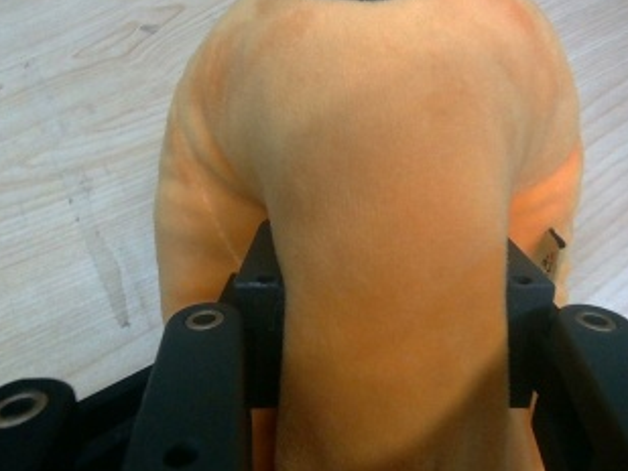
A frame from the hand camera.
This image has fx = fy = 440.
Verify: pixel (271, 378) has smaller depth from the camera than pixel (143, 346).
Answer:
yep
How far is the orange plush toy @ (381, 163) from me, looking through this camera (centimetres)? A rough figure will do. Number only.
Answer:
7
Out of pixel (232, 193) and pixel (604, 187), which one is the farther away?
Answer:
pixel (604, 187)
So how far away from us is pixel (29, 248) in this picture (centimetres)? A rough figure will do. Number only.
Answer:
20
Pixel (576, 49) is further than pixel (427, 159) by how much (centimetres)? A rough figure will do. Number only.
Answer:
13
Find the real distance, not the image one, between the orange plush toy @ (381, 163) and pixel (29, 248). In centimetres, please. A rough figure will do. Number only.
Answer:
19
